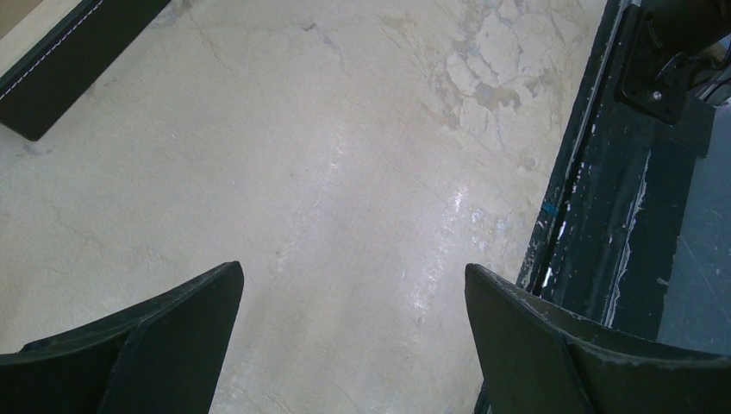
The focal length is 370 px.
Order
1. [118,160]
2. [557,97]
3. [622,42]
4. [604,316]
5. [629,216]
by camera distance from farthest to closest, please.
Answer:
1. [622,42]
2. [557,97]
3. [629,216]
4. [604,316]
5. [118,160]

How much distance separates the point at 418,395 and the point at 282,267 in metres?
0.140

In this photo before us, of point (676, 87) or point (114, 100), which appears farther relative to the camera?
point (676, 87)

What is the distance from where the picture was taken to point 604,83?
1.249 ft

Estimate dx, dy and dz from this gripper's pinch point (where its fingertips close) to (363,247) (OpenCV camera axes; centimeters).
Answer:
(0.2, 0.7, 14.6)

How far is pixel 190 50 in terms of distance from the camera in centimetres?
30.1

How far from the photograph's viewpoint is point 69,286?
248mm

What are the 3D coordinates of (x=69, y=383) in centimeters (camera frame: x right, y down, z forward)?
(-5.1, 3.0, 6.2)

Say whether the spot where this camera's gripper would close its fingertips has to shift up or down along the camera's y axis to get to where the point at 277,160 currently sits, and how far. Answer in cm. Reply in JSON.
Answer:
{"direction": "up", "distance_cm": 6.2}

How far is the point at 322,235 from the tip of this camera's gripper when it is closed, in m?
0.145

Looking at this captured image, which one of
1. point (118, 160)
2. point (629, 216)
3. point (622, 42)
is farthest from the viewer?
point (622, 42)

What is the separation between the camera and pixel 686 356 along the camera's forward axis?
0.059 meters

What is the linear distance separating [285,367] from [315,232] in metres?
0.100

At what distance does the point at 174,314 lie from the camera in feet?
0.314

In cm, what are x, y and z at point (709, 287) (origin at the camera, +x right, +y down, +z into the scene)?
(31.5, 7.4, 34.2)

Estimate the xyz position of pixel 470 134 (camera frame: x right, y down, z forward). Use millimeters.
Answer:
(91, -67, 338)

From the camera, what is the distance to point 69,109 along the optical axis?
0.272 m

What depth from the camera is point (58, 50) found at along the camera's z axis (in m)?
0.238

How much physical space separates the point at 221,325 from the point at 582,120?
0.378m

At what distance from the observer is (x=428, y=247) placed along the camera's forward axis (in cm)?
30.5

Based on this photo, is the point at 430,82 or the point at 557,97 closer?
the point at 430,82

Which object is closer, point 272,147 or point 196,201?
point 196,201

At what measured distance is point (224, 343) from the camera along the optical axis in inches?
5.10

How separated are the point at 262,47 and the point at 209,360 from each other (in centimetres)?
27.3

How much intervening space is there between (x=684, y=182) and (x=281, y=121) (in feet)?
1.283

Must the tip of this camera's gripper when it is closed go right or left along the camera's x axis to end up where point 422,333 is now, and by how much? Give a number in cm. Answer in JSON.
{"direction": "right", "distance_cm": 4.8}

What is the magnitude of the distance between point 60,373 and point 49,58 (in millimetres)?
264
